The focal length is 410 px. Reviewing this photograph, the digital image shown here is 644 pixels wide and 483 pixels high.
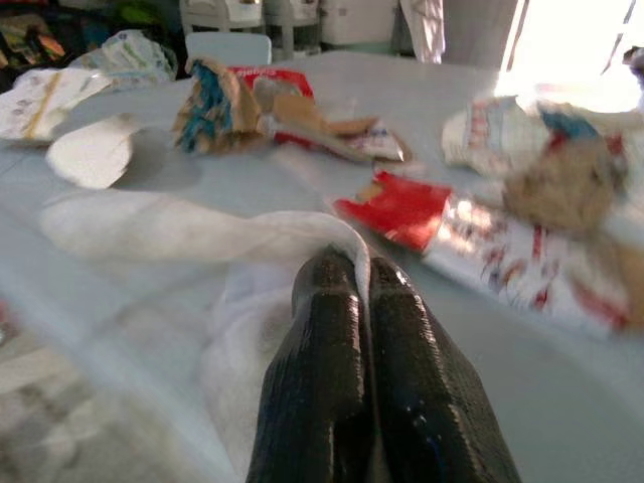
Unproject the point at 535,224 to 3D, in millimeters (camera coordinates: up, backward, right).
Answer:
(8, -243, 125)

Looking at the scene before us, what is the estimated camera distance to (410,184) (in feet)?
0.948

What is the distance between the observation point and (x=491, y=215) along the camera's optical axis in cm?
25.3

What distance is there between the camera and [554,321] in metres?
0.186

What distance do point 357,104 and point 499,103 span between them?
0.558ft

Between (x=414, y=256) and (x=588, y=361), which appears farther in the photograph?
(x=414, y=256)

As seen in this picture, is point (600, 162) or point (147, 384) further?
point (600, 162)

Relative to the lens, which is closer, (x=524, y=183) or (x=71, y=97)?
(x=524, y=183)

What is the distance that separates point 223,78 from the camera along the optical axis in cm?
31.2

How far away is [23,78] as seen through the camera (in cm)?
33.5

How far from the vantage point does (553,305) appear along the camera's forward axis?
19.0cm

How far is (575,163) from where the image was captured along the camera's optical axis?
0.736 ft

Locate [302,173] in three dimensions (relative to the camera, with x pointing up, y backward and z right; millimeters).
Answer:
(49, -308, -17)

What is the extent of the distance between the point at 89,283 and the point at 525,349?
7.93 inches

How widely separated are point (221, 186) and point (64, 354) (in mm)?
147

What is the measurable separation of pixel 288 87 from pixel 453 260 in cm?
30.8

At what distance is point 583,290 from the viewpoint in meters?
0.195
